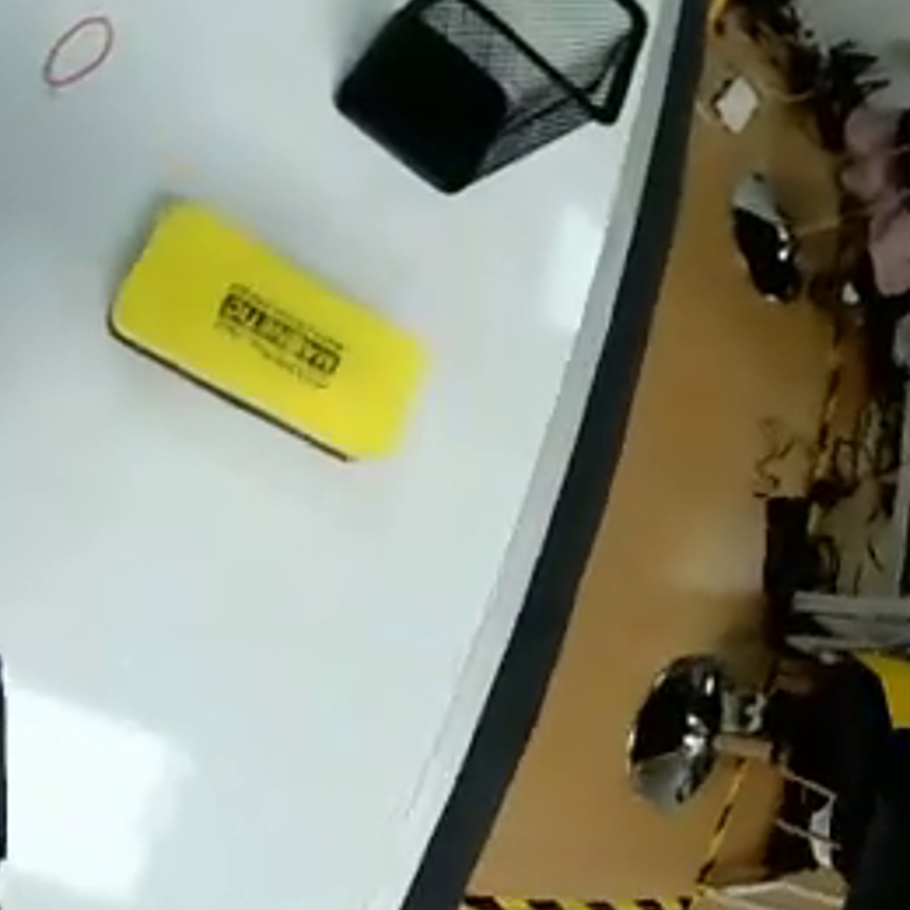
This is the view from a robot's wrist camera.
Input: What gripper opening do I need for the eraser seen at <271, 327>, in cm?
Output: 5.4 centimeters.
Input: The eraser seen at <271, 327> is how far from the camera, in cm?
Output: 24.5 centimeters.
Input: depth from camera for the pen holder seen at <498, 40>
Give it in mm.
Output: 231 millimeters.
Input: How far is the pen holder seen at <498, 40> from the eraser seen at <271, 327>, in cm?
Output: 12.3 centimeters.
